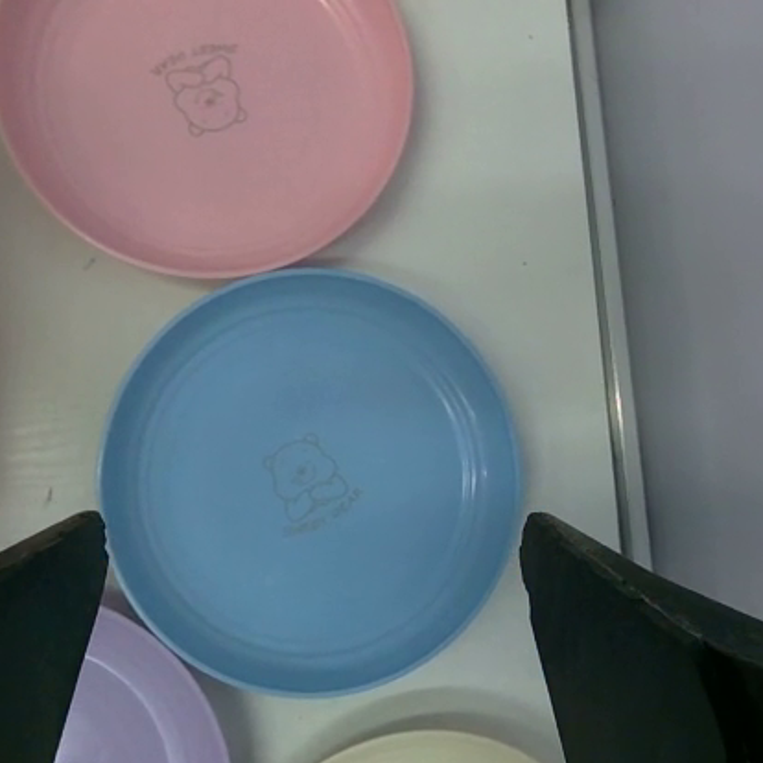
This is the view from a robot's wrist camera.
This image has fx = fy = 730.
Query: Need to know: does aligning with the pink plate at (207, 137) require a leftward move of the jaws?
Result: Yes
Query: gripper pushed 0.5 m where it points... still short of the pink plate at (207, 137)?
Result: No
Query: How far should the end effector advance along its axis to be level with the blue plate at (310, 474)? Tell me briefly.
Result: Close to 0.135 m.
